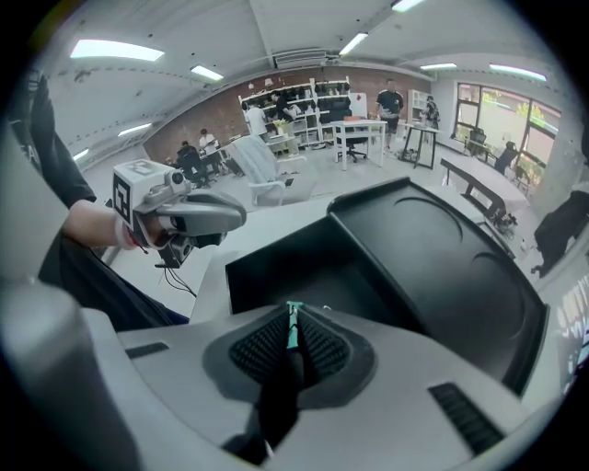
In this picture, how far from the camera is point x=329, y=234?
16.5 cm
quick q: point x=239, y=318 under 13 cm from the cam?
yes
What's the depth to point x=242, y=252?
23.8 cm
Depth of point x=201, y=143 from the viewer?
322.9 cm
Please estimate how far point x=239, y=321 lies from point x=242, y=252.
17.9 cm
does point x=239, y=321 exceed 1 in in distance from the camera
yes
